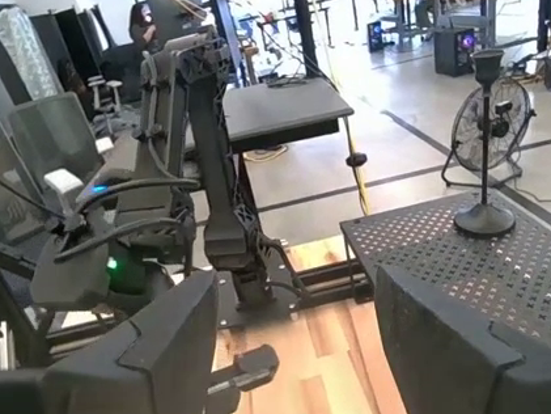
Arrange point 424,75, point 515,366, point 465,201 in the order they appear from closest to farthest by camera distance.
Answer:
1. point 515,366
2. point 465,201
3. point 424,75

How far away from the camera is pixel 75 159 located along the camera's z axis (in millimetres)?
2580

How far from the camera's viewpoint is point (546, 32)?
4118 millimetres

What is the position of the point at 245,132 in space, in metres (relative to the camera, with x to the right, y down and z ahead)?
(-0.079, -0.191, 1.096)

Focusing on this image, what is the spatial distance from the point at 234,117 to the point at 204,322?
1.207 metres

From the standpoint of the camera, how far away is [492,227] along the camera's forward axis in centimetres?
50.6

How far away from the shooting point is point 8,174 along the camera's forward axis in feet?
6.581

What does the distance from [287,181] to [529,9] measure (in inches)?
150.68

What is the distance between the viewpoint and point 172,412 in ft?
0.219

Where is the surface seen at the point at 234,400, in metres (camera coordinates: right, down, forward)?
(-0.033, 0.154, 0.336)

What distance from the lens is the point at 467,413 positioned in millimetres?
69

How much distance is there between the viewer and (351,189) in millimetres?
2913

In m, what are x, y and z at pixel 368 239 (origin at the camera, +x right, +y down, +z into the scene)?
(0.120, 0.041, 0.554)

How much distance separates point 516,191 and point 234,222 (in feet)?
7.758

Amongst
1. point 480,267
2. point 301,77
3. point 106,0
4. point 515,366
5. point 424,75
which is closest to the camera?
point 515,366

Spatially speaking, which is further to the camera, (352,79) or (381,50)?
(381,50)

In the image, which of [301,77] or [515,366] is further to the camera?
[301,77]

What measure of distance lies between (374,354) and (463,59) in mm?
4922

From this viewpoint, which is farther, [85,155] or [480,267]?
[85,155]

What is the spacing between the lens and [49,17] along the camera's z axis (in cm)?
451.6

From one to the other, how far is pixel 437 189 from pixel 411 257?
2.271m

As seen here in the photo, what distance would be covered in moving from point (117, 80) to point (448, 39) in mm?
3734

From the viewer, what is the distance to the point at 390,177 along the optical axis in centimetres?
289.1
